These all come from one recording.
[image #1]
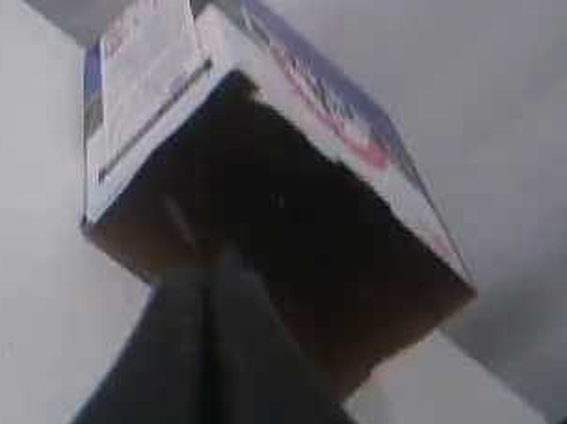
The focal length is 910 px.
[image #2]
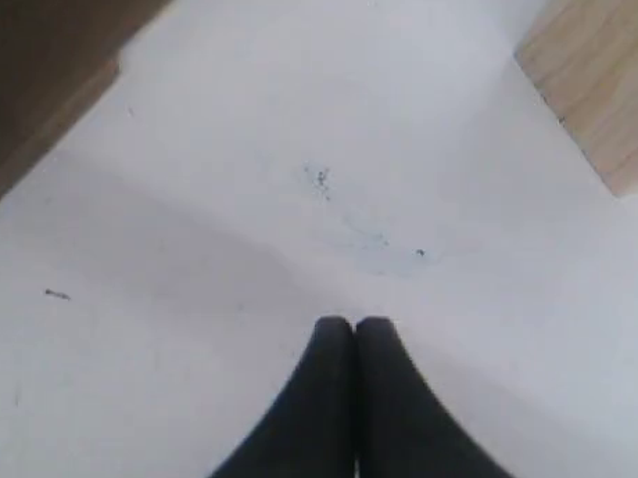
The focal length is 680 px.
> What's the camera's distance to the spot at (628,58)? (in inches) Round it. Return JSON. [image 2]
{"result_in": 7}
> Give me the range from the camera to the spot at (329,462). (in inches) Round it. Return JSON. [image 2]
{"result_in": 3}
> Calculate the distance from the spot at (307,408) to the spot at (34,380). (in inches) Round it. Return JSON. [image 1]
{"result_in": 15}
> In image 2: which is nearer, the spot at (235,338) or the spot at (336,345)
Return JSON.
{"result": "spot at (336,345)"}
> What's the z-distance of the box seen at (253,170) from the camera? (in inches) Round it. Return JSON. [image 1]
{"result_in": 21}
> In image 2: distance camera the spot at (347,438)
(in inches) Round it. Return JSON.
{"result_in": 3}
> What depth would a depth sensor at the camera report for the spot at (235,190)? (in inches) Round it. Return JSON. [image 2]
{"result_in": 7}
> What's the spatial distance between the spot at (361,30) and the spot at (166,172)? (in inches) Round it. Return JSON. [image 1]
{"result_in": 14}
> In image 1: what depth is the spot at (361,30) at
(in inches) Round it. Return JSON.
{"result_in": 33}
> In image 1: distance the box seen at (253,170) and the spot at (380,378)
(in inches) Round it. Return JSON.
{"result_in": 13}
